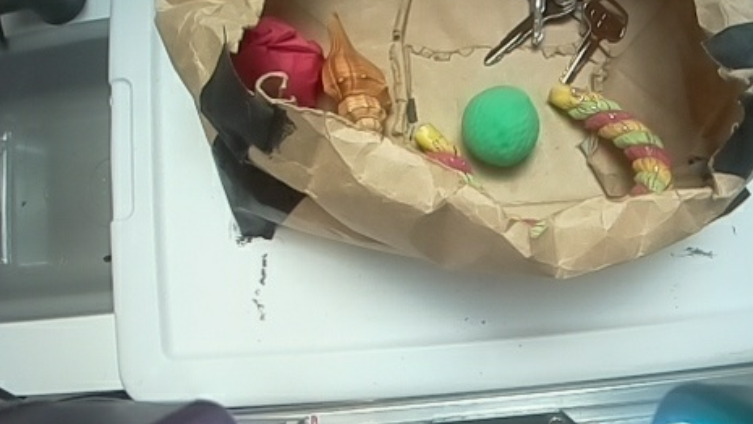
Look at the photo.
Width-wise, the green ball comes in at 41 mm.
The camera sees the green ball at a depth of 281 mm.
